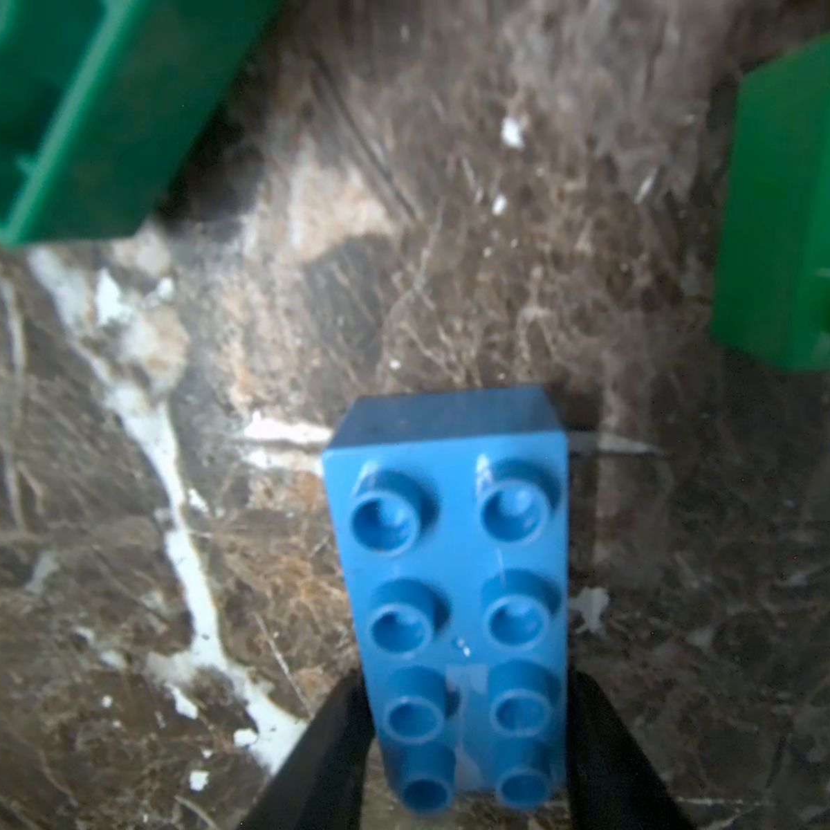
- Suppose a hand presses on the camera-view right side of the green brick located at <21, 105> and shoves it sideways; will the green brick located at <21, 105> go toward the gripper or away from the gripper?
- away from the gripper
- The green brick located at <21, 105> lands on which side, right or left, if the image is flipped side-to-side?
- right
